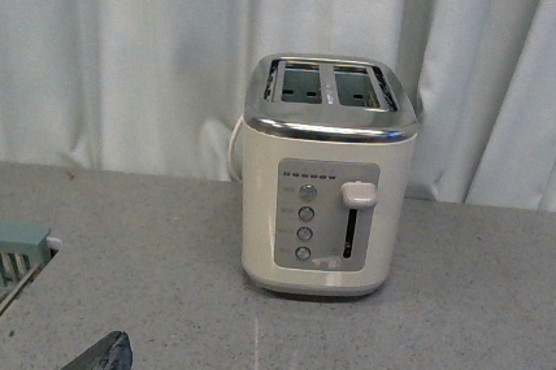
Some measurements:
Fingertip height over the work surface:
25.0 centimeters
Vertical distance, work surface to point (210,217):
0.0 centimeters
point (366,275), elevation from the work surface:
4.0 centimeters
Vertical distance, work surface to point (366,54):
19.4 centimeters
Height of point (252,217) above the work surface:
9.2 centimeters
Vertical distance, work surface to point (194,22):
21.3 centimeters
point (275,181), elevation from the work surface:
13.4 centimeters
